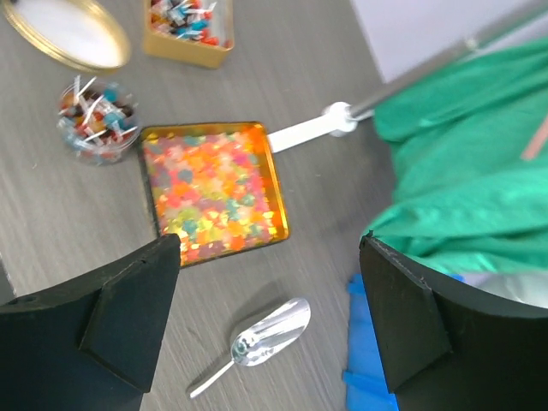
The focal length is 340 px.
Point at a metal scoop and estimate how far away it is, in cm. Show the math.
Pixel: (269, 336)
Edge pixels: (237, 327), (256, 364)
Apparent span = √((256 - 237)² + (364 - 327)²) = 42 px
Real span ≈ 5.2 cm
Distance from the camera = focal length · real span / apparent span = 340 · 5.2 / 42 = 42.1 cm
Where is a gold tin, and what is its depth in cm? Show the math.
Pixel: (157, 136)
Edge pixels: (196, 124), (228, 255)
Apparent span = √((228 - 196)² + (255 - 124)²) = 135 px
Real span ≈ 17.7 cm
Distance from the camera = focal length · real span / apparent span = 340 · 17.7 / 135 = 44.6 cm
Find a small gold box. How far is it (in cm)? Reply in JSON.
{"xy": [158, 44], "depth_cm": 43.6}
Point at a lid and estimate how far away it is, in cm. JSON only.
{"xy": [74, 32], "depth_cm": 24.4}
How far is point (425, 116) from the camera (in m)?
0.49
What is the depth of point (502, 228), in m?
0.29
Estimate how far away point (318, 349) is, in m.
0.50
